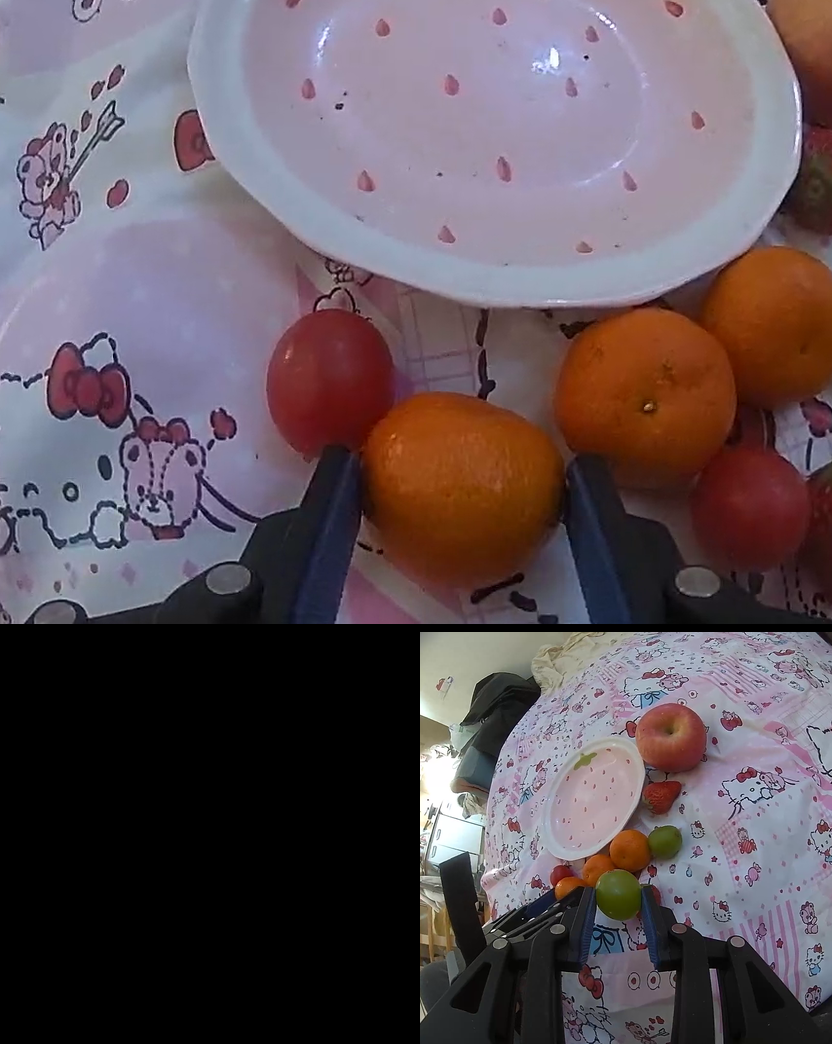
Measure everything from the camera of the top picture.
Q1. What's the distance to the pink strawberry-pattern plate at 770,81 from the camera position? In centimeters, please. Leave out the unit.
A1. 17.6

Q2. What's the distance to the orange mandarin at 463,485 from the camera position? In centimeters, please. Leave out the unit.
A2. 10.5

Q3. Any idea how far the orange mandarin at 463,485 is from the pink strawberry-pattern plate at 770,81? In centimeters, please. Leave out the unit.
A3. 16.9

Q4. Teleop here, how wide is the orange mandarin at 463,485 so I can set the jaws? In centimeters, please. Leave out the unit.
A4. 3.8

